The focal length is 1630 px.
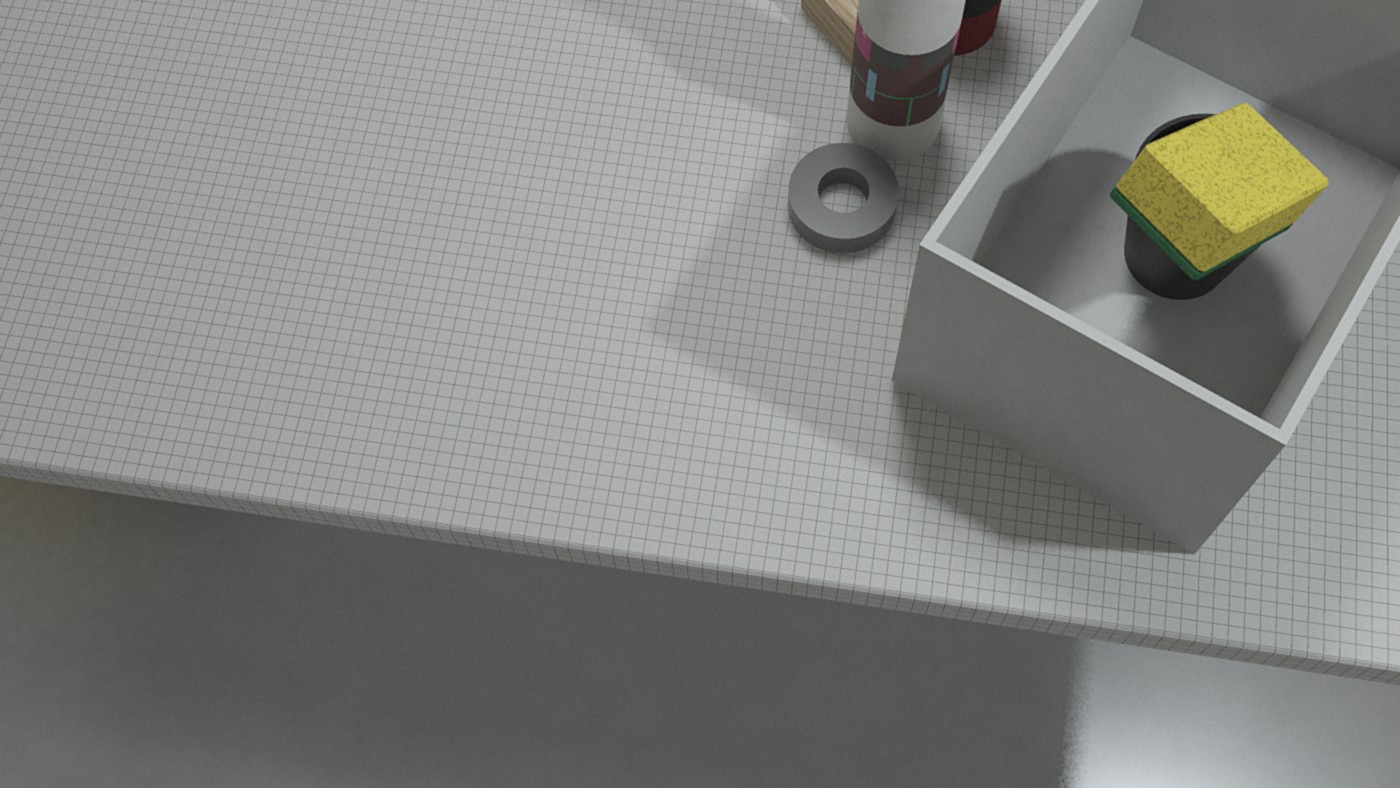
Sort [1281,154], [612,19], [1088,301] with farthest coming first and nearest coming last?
[612,19] → [1088,301] → [1281,154]

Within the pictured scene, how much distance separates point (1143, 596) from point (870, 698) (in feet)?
2.051

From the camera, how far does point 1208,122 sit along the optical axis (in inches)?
34.45

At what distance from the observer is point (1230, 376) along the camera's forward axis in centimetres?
96.9

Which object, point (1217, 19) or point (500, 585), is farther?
point (500, 585)

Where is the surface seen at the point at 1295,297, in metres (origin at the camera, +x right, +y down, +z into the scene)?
(0.360, -0.058, 0.988)

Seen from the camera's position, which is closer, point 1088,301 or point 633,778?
point 1088,301

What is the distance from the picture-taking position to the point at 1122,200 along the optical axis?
0.863m

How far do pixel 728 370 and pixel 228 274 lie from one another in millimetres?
318

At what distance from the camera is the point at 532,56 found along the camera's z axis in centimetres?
107.4

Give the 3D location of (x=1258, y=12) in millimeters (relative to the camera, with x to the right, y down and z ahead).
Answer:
(336, -229, 982)

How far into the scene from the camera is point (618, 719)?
151.4 cm

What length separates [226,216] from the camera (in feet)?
3.387

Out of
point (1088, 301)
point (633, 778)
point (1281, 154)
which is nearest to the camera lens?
point (1281, 154)

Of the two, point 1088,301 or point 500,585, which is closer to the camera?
point 1088,301

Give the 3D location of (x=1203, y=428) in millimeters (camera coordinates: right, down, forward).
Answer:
(248, 17, 806)

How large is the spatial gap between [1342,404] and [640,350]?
41.7 centimetres

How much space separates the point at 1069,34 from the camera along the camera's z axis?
0.868 m

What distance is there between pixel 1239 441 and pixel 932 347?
7.13 inches

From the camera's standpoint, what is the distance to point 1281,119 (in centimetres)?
103.8

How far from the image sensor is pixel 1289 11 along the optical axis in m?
0.966

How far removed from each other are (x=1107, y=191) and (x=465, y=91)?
41.6cm

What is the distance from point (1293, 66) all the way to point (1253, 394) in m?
0.208
